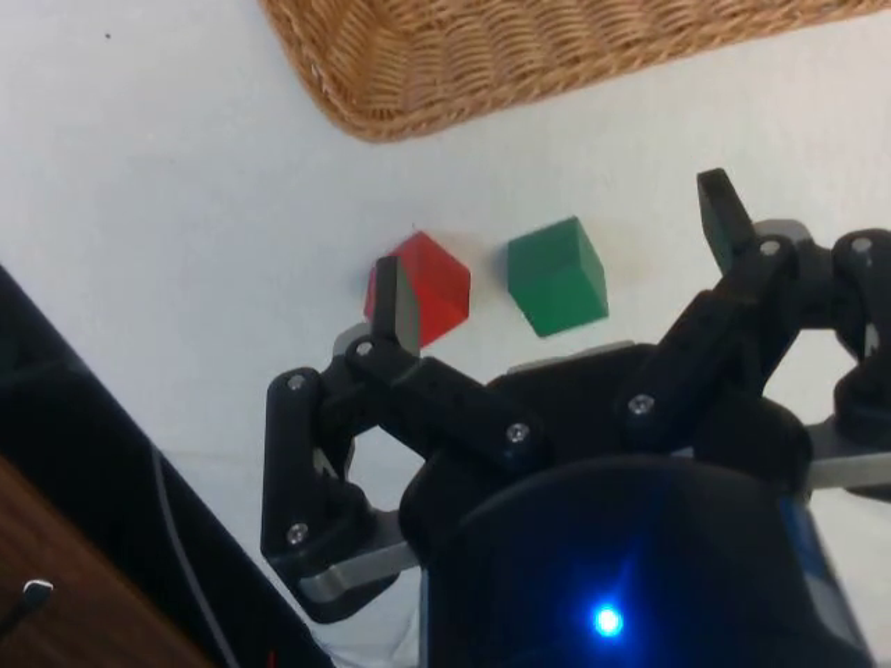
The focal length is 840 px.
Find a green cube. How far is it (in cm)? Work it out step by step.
Location: (554, 270)
Edges: (537, 231), (574, 326)
Apparent span = √((574 − 537)² + (326 − 231)²) = 102 px
True span ≈ 6.5 cm
Distance from the camera = focal length × true span / apparent span = 840 × 6.5 / 102 = 53.5 cm
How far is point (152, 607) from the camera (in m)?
1.049
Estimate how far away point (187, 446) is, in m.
0.741
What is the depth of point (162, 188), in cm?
54.3
